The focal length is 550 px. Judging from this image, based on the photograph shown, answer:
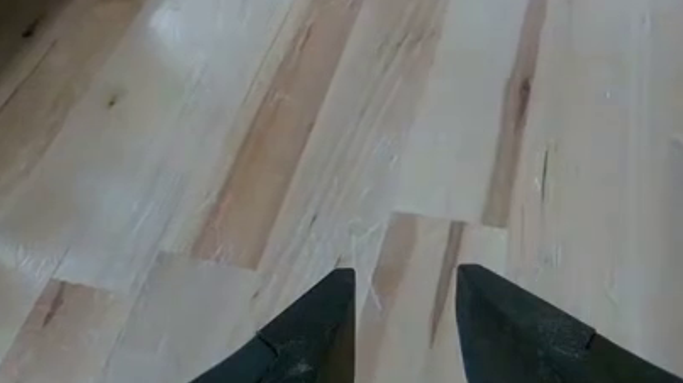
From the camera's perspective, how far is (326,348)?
0.071m

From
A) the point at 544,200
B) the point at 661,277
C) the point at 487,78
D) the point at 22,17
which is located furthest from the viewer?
the point at 22,17

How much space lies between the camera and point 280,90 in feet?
0.840

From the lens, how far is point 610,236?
0.185 m

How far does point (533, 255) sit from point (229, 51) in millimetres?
179

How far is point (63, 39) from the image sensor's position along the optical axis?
1.036ft

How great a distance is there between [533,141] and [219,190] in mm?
128

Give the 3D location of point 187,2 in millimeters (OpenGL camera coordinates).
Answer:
(-87, 106, -310)

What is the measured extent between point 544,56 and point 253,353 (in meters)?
0.207

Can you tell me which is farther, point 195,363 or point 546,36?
point 546,36

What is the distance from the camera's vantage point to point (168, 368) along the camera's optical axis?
193 mm

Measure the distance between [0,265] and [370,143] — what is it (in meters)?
0.166

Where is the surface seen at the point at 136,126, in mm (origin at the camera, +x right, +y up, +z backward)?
(-98, 31, -264)

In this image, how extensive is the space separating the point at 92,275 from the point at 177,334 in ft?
0.164

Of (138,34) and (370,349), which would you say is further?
(138,34)

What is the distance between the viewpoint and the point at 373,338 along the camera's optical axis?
183mm

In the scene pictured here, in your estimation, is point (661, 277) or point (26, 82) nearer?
point (661, 277)

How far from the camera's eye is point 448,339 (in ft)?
0.582

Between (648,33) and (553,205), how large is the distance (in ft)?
0.316

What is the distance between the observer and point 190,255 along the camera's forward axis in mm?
217

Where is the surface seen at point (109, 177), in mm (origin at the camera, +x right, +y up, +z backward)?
(-105, 6, -249)

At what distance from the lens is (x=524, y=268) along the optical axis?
18.5 cm

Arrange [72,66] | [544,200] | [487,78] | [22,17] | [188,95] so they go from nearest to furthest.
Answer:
[544,200] → [487,78] → [188,95] → [72,66] → [22,17]
